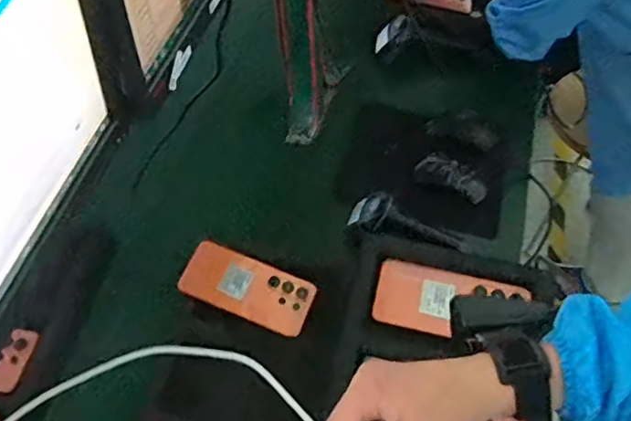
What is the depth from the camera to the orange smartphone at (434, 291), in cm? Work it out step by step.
Opposite edges: (380, 266), (531, 299)
Physical size across the line of sight ≈ 17.7 cm
Apparent size = sqrt((531 - 380)^2 + (299 - 266)^2) = 155 px
Focal length ≈ 600 px
Depth = focal length * physical size / apparent size = 600 * 17.7 / 155 = 68.5 cm
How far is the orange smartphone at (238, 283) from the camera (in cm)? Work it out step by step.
Opposite edges: (187, 264), (308, 313)
Physical size across the line of sight ≈ 17.9 cm
Apparent size = sqrt((308 - 187)^2 + (313 - 264)^2) = 131 px
Depth = focal length * physical size / apparent size = 600 * 17.9 / 131 = 82.0 cm
